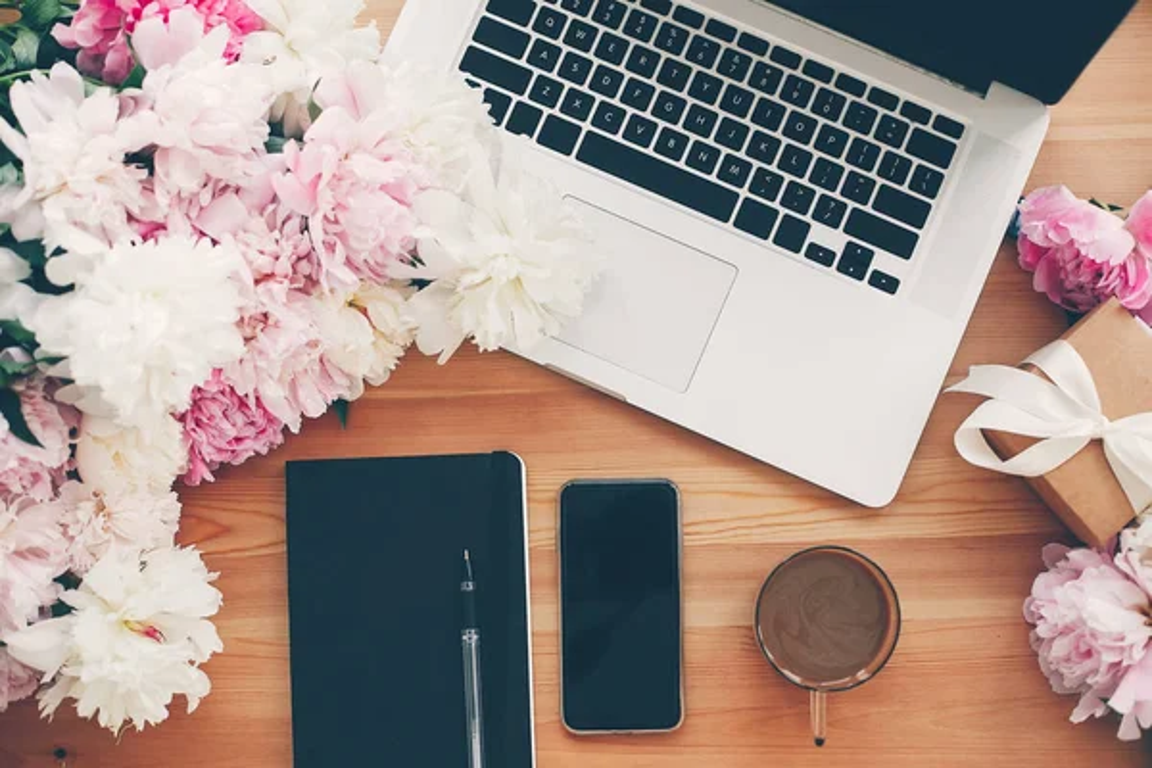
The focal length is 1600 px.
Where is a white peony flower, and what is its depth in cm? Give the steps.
Position in the image: (144, 323)
Edge pixels: (47, 354), (246, 273)
Apparent size = sqrt((246 - 47)^2 + (354 - 273)^2) = 215 px
Physical size ≈ 9.9 cm
Distance from the camera = focal length * physical size / apparent size = 1600 * 9.9 / 215 = 73.7 cm
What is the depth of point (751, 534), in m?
0.967
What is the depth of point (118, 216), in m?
0.762
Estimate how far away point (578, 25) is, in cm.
96.3
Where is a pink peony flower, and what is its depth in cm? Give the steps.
Position in the image: (352, 196)
Edge pixels: (331, 108), (373, 281)
Apparent size = sqrt((373 - 331)^2 + (281 - 108)^2) = 178 px
Physical size ≈ 8.8 cm
Distance from the camera = focal length * physical size / apparent size = 1600 * 8.8 / 178 = 79.1 cm
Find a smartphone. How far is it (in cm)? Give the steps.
Position in the image: (621, 607)
Edge pixels: (619, 480), (623, 732)
Apparent size = sqrt((623 - 619)^2 + (732 - 480)^2) = 252 px
Physical size ≈ 15.1 cm
Distance from the camera = focal length * physical size / apparent size = 1600 * 15.1 / 252 = 95.9 cm
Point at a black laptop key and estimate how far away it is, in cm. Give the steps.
Position in the image: (659, 177)
Edge pixels: (580, 144), (734, 208)
Apparent size = sqrt((734 - 580)^2 + (208 - 144)^2) = 167 px
Physical size ≈ 9.9 cm
Distance from the camera = focal length * physical size / apparent size = 1600 * 9.9 / 167 = 94.9 cm
